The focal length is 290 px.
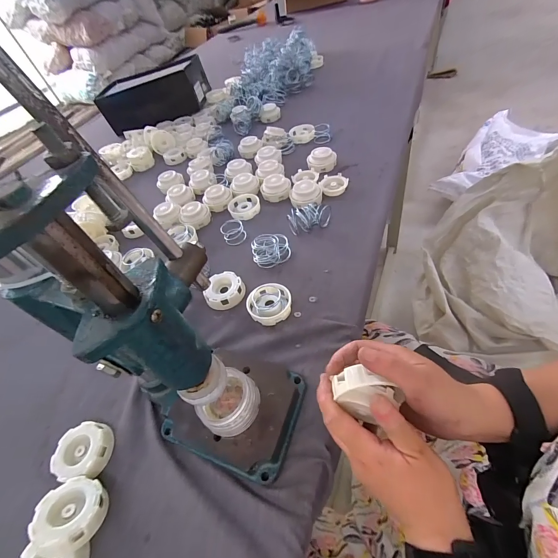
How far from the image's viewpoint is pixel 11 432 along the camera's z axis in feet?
1.30

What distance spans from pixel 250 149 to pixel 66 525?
2.515 feet

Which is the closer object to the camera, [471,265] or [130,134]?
[471,265]

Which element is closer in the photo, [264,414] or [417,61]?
[264,414]

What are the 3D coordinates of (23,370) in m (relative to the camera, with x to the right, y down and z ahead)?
(-0.371, 0.133, 0.428)

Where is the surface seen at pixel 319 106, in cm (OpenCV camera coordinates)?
(14.5, -61.6, 104.9)

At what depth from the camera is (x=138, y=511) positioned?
322 millimetres

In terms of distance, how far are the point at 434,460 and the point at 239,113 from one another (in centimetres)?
95.8

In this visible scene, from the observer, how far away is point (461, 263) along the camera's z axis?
0.76m

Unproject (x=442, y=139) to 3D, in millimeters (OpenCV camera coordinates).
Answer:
(1082, -922, 1949)

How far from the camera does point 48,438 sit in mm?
388

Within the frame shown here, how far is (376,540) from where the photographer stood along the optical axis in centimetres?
40.2

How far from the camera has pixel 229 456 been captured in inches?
12.02

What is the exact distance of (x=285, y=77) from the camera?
100.7 cm

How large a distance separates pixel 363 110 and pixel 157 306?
3.722ft

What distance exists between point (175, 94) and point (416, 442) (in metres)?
1.16

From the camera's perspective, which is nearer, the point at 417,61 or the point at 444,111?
the point at 417,61

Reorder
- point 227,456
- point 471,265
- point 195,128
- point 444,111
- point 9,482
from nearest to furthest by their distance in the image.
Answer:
point 227,456, point 9,482, point 471,265, point 195,128, point 444,111

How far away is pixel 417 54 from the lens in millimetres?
1112

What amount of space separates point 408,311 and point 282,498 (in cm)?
114.2

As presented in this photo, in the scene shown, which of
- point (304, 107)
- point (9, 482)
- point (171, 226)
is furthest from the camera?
point (304, 107)

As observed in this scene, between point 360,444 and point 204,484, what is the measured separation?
190mm

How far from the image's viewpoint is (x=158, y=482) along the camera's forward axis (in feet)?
1.09
